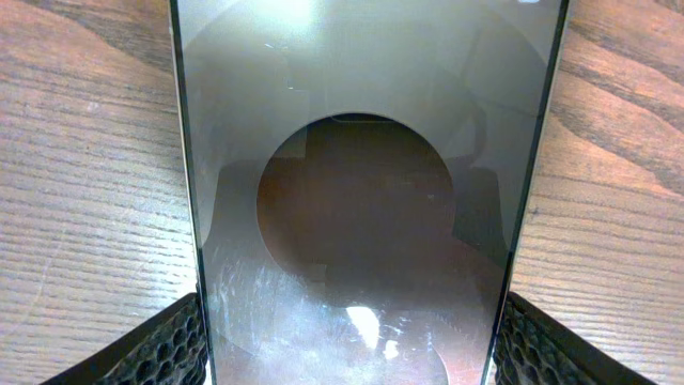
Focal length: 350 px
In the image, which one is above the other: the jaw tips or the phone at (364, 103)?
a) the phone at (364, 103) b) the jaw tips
a) the phone at (364, 103)

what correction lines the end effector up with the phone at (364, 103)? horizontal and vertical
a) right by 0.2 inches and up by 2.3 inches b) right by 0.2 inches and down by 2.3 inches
a) right by 0.2 inches and up by 2.3 inches

